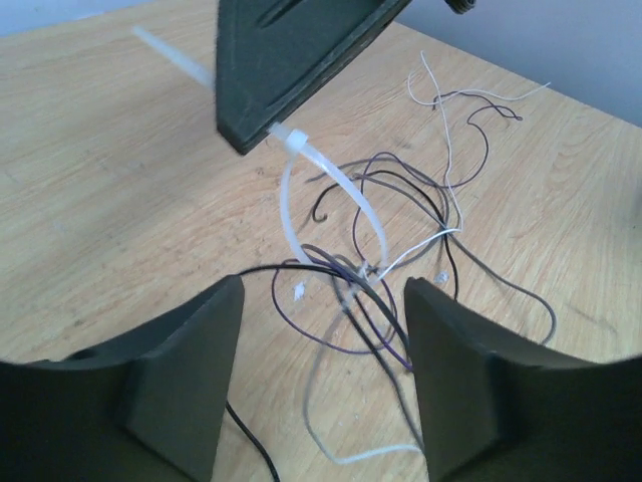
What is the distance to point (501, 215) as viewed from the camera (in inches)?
14.77

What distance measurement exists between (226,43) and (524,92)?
55.8cm

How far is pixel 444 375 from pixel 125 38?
1.774 feet

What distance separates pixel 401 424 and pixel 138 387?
205 millimetres

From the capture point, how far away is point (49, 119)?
0.358 meters

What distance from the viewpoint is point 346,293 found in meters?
0.290

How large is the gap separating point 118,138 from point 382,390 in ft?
1.029

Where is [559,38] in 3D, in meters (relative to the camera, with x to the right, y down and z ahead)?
(0.362, -0.310, 0.592)

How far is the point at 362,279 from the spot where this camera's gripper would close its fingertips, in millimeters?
156

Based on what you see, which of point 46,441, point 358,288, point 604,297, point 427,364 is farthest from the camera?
point 604,297

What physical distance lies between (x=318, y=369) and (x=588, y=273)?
0.261 metres

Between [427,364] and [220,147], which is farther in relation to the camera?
[220,147]

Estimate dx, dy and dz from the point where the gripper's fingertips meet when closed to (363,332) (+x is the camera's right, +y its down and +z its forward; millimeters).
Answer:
(35, 45, 121)

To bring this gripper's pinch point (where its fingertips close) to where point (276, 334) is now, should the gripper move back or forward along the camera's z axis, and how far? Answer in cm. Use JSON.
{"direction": "forward", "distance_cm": 11.0}

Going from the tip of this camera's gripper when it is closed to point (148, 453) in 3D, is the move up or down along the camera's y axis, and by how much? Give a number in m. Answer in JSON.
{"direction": "down", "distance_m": 0.023}

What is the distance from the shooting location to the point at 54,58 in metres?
0.421

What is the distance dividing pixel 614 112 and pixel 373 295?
57.6 centimetres

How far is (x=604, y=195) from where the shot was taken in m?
0.424

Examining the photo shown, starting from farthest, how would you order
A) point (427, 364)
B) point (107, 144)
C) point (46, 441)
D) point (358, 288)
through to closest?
point (107, 144) > point (358, 288) > point (427, 364) > point (46, 441)

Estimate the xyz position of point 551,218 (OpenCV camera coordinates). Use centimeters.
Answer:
(22.6, -2.3, 38.4)

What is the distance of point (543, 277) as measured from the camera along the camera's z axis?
0.332 metres

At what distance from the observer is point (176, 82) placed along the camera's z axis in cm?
43.0

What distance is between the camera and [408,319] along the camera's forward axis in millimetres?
137

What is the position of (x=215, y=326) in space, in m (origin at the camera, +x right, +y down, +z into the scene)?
(-0.030, 0.024, 0.112)

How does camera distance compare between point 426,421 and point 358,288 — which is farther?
point 358,288

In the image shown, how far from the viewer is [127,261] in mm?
277

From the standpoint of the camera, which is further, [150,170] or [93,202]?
[150,170]
